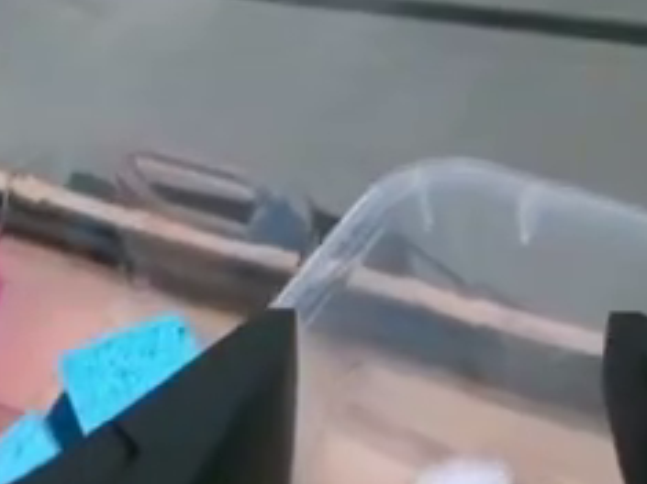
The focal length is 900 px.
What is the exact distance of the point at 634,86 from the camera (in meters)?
1.806

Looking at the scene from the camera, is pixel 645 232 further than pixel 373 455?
No

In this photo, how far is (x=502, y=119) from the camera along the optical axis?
1.807 m

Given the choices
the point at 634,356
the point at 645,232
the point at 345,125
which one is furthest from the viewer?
the point at 345,125

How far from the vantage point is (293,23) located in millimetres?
2150

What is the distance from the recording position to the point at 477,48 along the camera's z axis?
197.3cm

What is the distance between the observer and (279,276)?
1.544 feet

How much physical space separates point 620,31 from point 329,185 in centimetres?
74.7

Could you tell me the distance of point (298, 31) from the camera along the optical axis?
6.983 ft

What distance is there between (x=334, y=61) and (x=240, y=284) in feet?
5.264

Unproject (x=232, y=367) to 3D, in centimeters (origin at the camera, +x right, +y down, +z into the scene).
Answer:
(-0.9, 1.2, 9.0)

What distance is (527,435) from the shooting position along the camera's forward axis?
40.1cm

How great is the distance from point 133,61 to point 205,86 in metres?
0.232

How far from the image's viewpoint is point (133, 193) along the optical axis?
530 mm

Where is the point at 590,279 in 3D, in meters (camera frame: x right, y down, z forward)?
(0.095, 0.013, 0.317)

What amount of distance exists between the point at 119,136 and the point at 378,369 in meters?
1.639

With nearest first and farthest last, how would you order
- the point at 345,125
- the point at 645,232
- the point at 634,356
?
1. the point at 634,356
2. the point at 645,232
3. the point at 345,125

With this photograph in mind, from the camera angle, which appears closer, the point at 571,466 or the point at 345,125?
the point at 571,466

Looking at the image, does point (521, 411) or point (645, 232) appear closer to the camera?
point (645, 232)

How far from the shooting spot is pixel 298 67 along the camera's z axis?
6.663 feet

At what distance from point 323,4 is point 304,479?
1.900 metres

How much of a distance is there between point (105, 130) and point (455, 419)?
1.712 metres

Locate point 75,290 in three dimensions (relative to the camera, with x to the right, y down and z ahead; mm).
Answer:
(-137, 26, 508)
